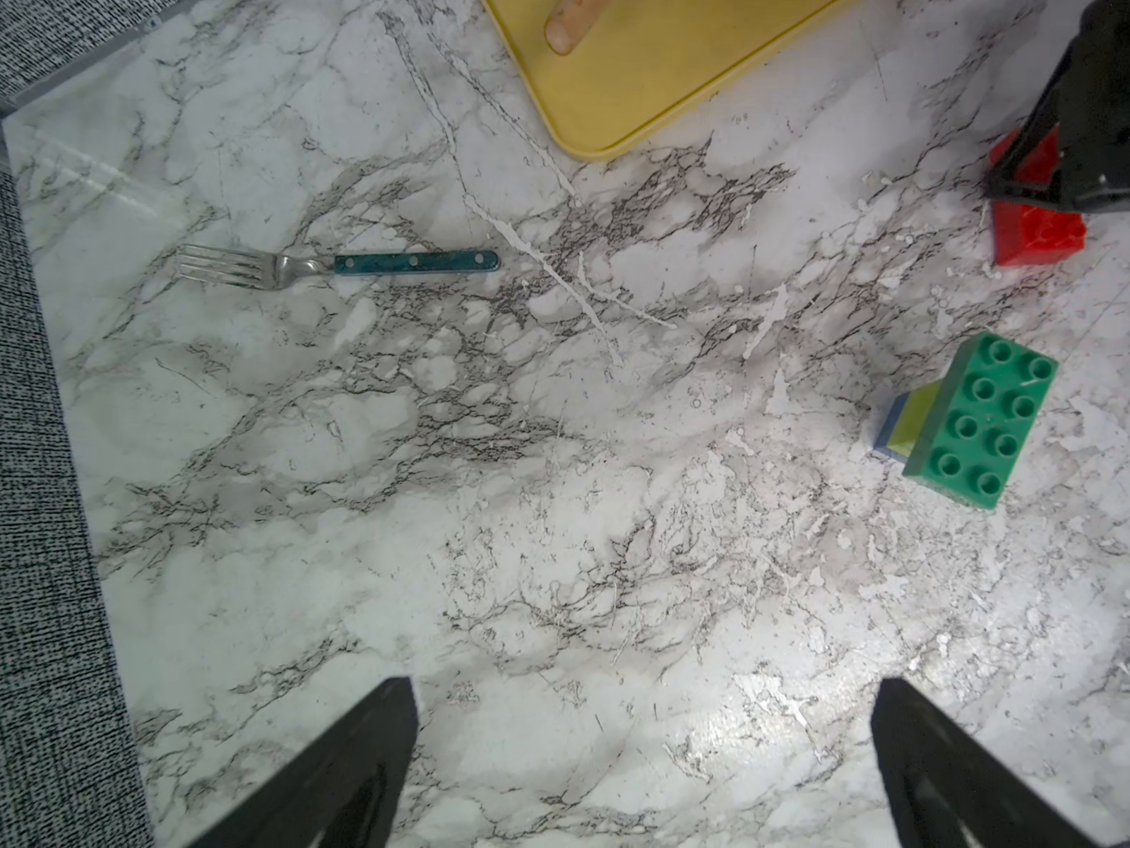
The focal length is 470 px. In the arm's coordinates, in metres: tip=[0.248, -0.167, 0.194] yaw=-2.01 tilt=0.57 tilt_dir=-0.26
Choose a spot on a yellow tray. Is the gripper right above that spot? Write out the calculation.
Yellow tray: at (659, 51)
Going straight down, the gripper lands at: (670, 556)
Offset right in the picture ≈ -0.004 m
Offset up in the picture ≈ 0.293 m
Picture right, in the arm's axes = (cos(yaw), sin(yaw)) = (cos(-2.01), sin(-2.01)) = (-0.425, -0.905)
Picture up, in the arm's axes = (-sin(yaw), cos(yaw)) = (0.905, -0.425)
Move = offset right × picture right + offset up × picture up = -0.004 × (-0.425, -0.905) + 0.293 × (0.905, -0.425) = (0.267, -0.121) m
New position = tip + move = (0.248, -0.167) + (0.267, -0.121) = (0.515, -0.288) m
Distance to move = √(0.267² + (-0.121)²) = 0.293 m
Lined up (within 0.02 m)? 0.293 ≥ 0.02, so no
